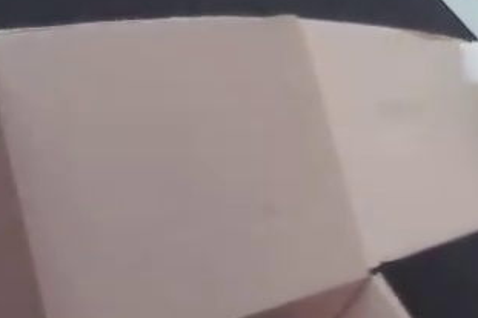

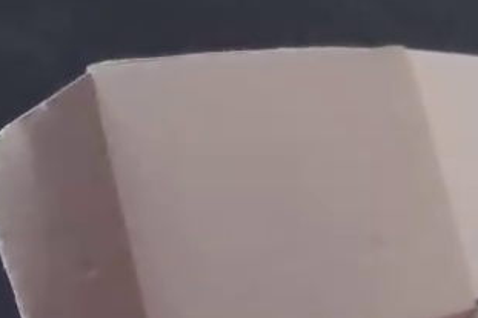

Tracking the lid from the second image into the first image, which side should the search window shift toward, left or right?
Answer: left
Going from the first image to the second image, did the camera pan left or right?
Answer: left
